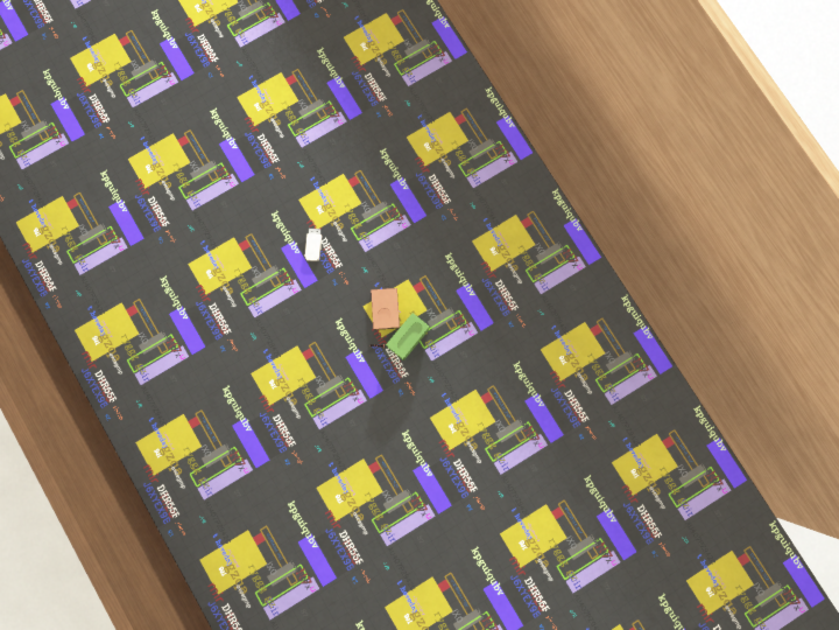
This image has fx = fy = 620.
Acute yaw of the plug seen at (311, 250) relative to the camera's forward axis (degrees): 3
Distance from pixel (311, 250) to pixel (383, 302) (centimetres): 14.3
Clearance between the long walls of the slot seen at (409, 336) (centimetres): 1.6
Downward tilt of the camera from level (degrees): 83
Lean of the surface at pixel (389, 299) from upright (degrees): 90
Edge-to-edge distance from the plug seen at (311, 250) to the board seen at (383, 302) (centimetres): 9.8
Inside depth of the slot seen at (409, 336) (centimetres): 0.6
